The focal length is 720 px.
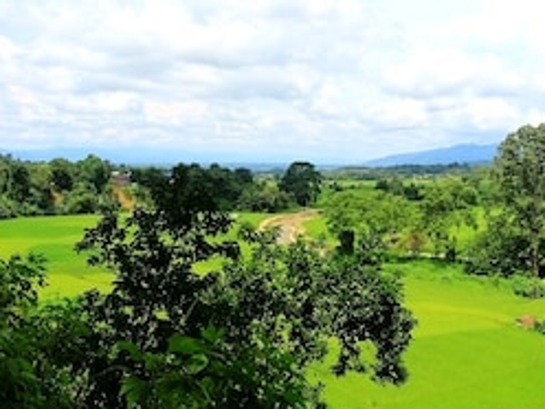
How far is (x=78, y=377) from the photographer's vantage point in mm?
8393

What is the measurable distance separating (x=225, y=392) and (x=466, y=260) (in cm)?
7376

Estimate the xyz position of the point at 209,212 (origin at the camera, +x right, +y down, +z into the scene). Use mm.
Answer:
(-975, 96, 11509)

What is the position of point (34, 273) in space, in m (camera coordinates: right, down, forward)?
(-1.96, 0.55, 6.17)

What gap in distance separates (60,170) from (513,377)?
149ft

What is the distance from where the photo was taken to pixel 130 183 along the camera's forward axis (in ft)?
40.7

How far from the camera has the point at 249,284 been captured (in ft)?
44.1

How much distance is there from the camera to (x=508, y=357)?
40.5m

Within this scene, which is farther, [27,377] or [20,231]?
[20,231]

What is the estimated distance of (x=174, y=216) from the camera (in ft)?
37.2

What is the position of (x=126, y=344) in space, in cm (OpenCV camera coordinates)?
(-53, 51, 276)

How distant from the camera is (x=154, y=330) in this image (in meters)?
11.5

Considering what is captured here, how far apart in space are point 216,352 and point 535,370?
38.8m

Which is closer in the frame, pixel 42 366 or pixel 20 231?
pixel 42 366

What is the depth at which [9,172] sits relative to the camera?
6920 centimetres

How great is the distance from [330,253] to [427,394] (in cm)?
1947

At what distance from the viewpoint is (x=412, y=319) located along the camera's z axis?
784 inches

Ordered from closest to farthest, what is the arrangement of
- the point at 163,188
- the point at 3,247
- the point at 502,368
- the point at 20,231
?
the point at 163,188, the point at 502,368, the point at 3,247, the point at 20,231

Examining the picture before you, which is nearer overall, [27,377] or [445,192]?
[27,377]

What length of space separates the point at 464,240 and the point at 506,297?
20598 mm

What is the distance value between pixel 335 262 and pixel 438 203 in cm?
6070

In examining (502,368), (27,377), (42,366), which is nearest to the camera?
(27,377)

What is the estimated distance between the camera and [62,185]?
217ft
